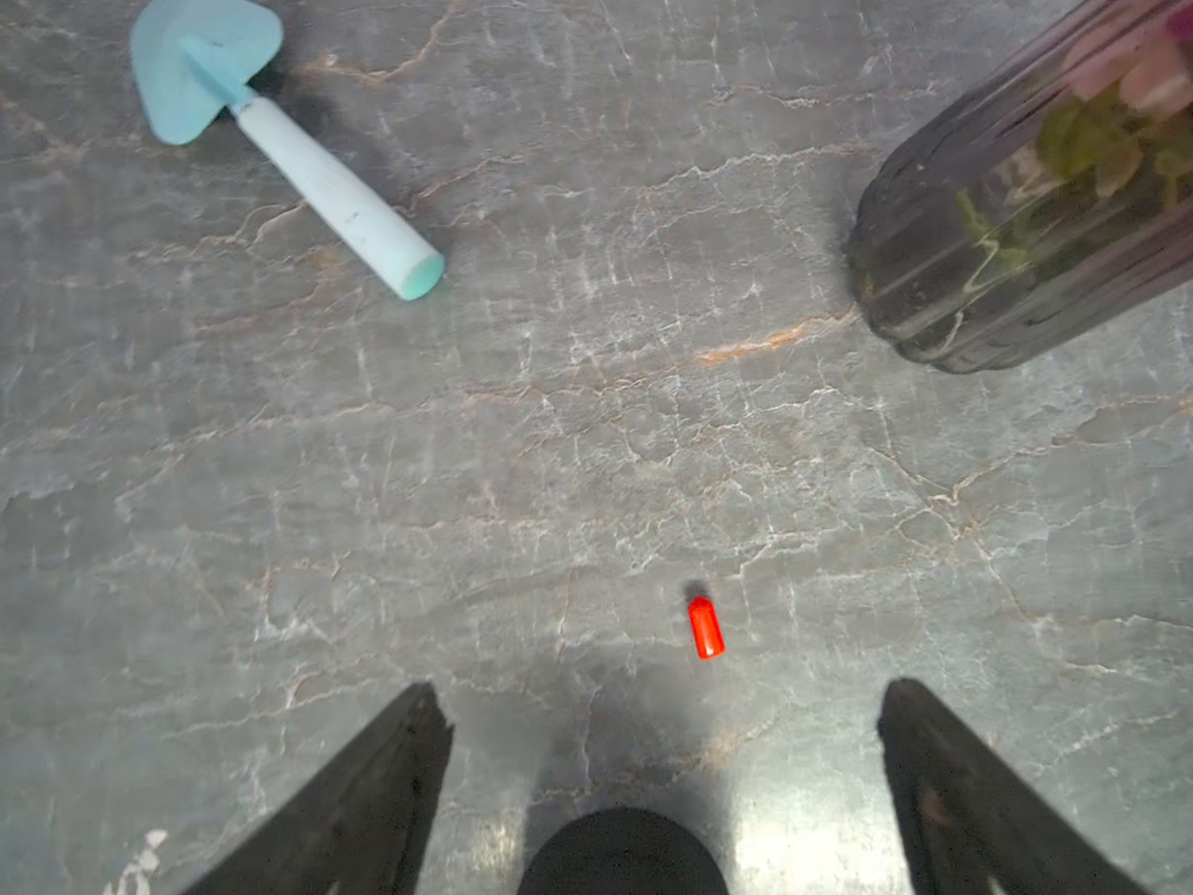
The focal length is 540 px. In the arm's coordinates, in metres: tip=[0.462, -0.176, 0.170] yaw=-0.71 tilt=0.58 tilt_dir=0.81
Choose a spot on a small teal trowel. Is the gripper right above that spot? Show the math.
Small teal trowel: pixel (203, 36)
Spot straight below the gripper: (639, 568)
Error right in the picture ≈ -0.196 m
Error up in the picture ≈ 0.222 m
Picture right, in the arm's axes = (cos(yaw), sin(yaw)) = (cos(-0.71), sin(-0.71)) = (0.758, -0.652)
Picture up, in the arm's axes = (-sin(yaw), cos(yaw)) = (0.652, 0.758)
Move = error right × picture right + error up × picture up = -0.196 × (0.758, -0.652) + 0.222 × (0.652, 0.758) = (-0.004, 0.296) m
Goal = tip + move = (0.462, -0.176) + (-0.004, 0.296) = (0.458, 0.120) m
Length of the move = √((-0.004)² + 0.296²) = 0.296 m
Lined up (within 0.02 m)? 0.296 ≥ 0.02, so no
